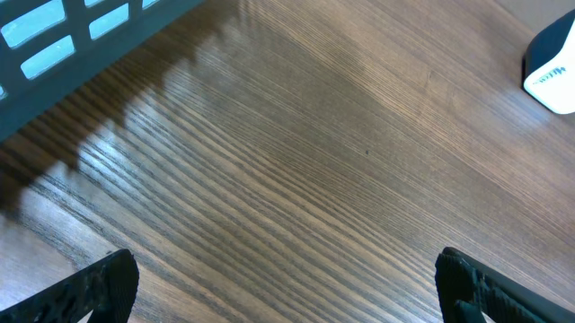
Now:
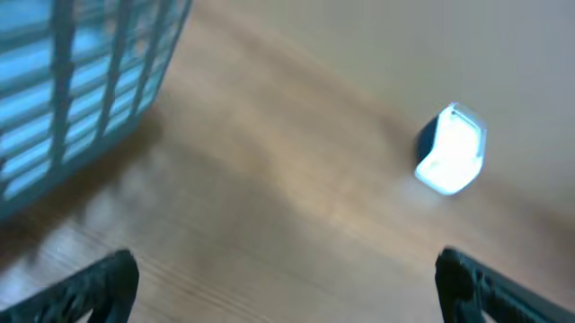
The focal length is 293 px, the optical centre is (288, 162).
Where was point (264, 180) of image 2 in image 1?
[344, 72]
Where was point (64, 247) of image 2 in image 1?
[145, 115]
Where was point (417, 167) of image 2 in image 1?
[527, 77]
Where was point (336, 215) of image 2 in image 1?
[422, 119]
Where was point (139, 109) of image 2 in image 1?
out of view
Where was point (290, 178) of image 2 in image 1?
[373, 73]
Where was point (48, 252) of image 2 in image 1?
[131, 118]
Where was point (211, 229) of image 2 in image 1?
[287, 116]
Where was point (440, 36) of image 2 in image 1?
out of view
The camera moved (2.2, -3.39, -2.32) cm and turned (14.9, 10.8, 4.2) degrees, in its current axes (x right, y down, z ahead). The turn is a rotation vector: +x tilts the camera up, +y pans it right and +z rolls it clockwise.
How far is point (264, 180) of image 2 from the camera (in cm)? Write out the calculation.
Same point in image 1: (344, 72)
Lens distortion: small
With the camera's turn undone = (344, 72) rotated by (-14.9, -10.8, -4.2) degrees = (283, 150)
Disparity in y = 150 - 180 = -30 px
Pixels from centre = 150 - 162 = -12 px
Depth = (focal length × move down - pixels from centre × move ahead) / disparity = (293 × (-3.39) - (-12) × (-2.32)) / (-30) = (-993.27 - 27.84) / (-30) = -1021.11 / (-30) = 34.0 cm
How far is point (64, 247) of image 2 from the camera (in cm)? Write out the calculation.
Same point in image 1: (145, 115)
Lens distortion: small
With the camera's turn undone = (145, 115) rotated by (-14.9, -10.8, -4.2) degrees = (69, 205)
Disparity in y = 205 - 247 = -42 px
Pixels from centre = 205 - 162 = 43 px
Depth = (focal length × move down - pixels from centre × move ahead) / disparity = (293 × (-3.39) - 43 × (-2.32)) / (-42) = (-993.27 - (-99.76)) / (-42) = -893.51 / (-42) = 21.3 cm
